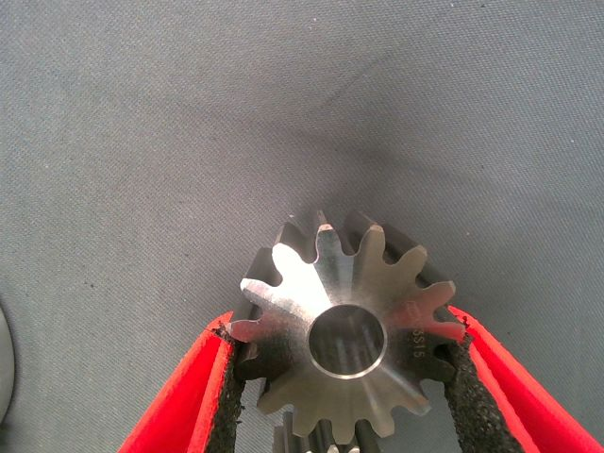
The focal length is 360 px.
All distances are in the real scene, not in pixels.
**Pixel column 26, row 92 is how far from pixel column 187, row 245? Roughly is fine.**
7 centimeters

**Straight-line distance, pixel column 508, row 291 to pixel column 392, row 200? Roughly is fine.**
7 centimeters

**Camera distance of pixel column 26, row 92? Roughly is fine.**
11 centimeters

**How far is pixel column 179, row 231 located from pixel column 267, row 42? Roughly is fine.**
7 centimeters

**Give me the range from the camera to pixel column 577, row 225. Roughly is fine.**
14 centimeters

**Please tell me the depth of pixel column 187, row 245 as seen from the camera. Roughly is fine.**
13 centimeters

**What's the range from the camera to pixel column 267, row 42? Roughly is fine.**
11 centimeters

